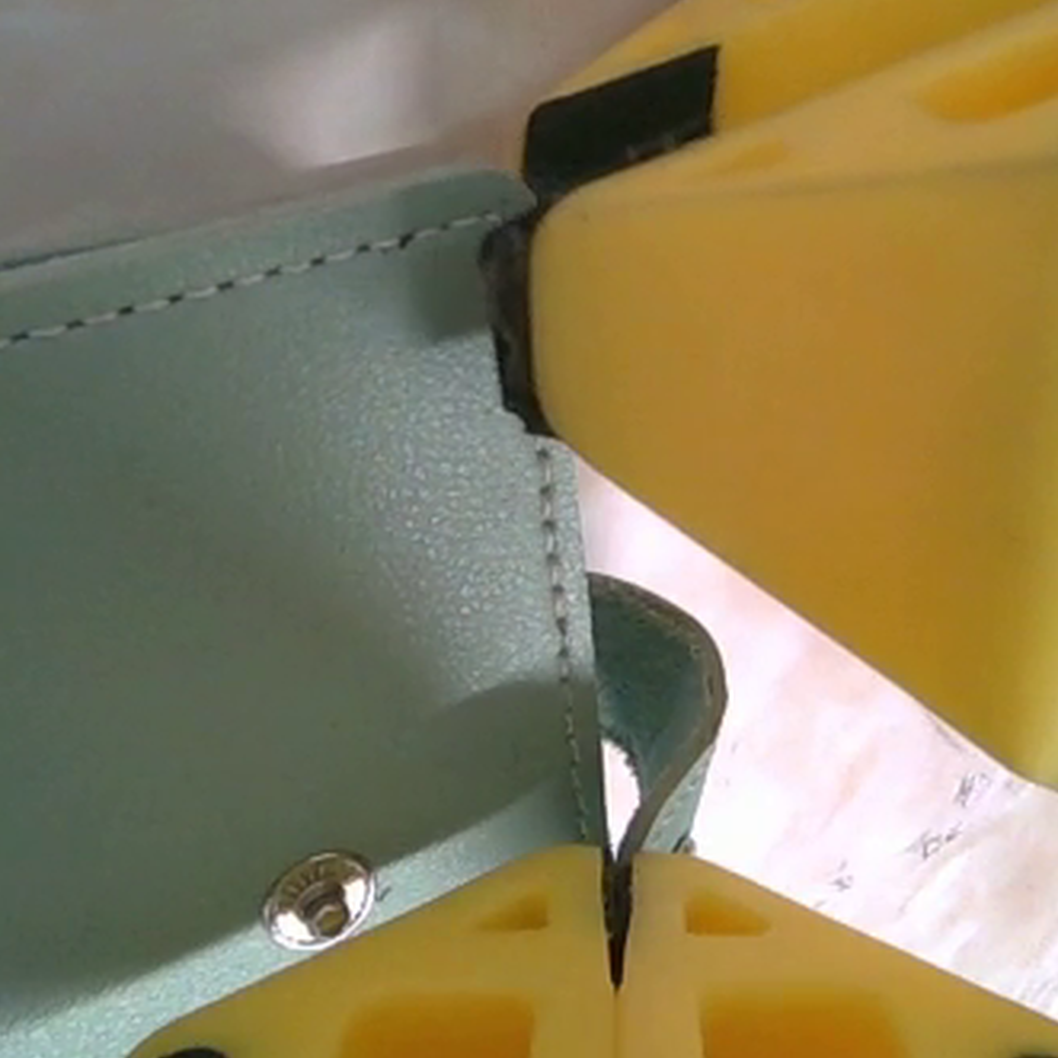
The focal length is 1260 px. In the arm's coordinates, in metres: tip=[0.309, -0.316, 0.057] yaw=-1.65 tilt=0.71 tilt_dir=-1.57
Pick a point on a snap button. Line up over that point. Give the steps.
Snap button: at (318, 896)
Spot straight below the gripper: (460, 786)
Error right in the image ~ -0.013 m
Error up in the image ~ -0.007 m
Image right, in the arm's axes = (cos(yaw), sin(yaw)) = (cos(-1.65), sin(-1.65)) = (-0.079, -0.997)
Image up, in the arm's axes = (-sin(yaw), cos(yaw)) = (0.997, -0.079)
Move = error right * image right + error up * image up = -0.013 * (-0.079, -0.997) + (-0.007) * (0.997, -0.079) = (-0.006, 0.014) m
Target = tip + move = (0.309, -0.316) + (-0.006, 0.014) = (0.303, -0.302) m
Length of the move = sqrt((-0.006)**2 + 0.014**2) = 0.015 m
Lined up to begin with (within 0.02 m)? 0.015 < 0.02, so yes
